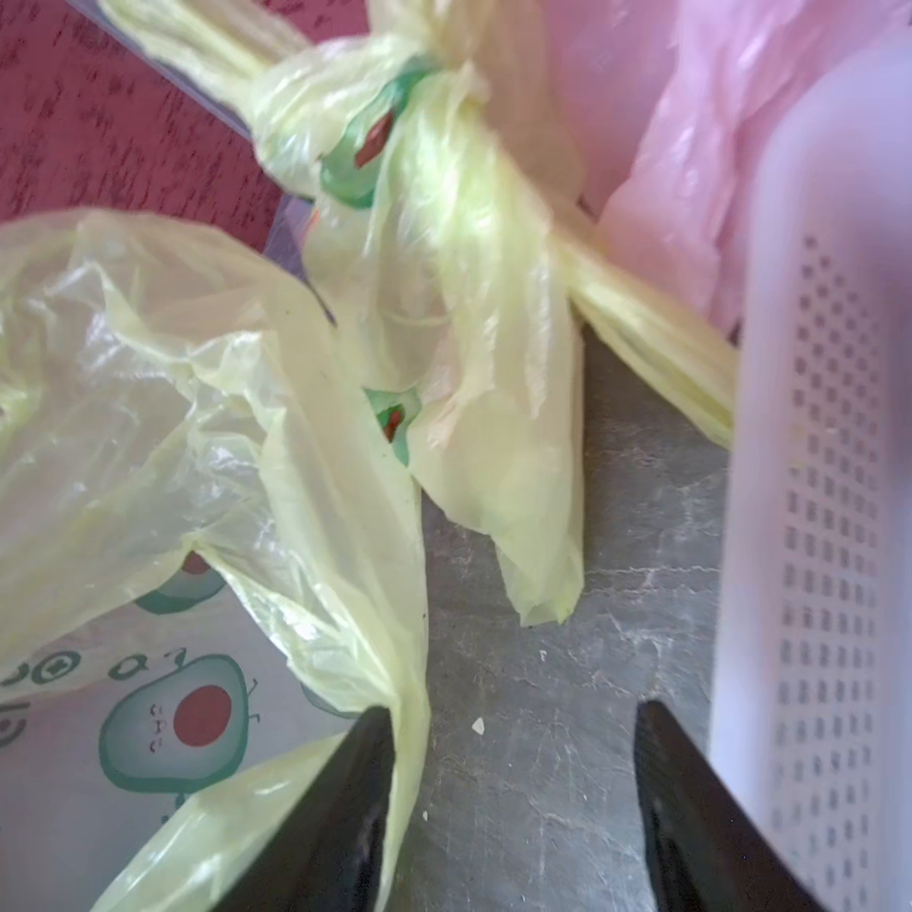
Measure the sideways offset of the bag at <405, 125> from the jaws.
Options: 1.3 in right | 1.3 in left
1.3 in left
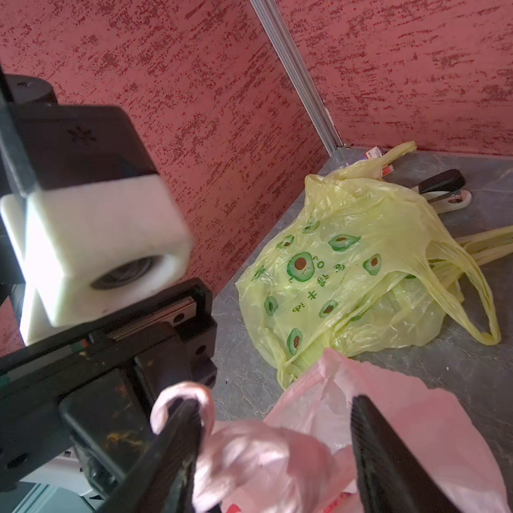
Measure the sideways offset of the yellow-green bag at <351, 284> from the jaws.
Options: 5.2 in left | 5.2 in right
5.2 in right
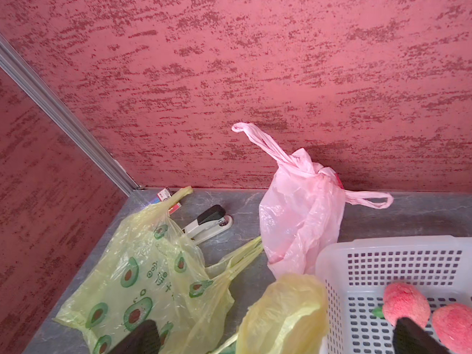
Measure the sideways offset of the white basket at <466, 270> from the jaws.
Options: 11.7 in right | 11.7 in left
11.7 in right
